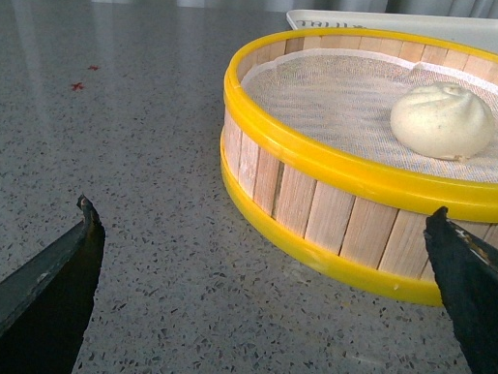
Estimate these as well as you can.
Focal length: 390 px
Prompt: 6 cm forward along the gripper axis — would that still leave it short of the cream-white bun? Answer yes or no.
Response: Yes

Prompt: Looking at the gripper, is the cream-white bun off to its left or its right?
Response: Right

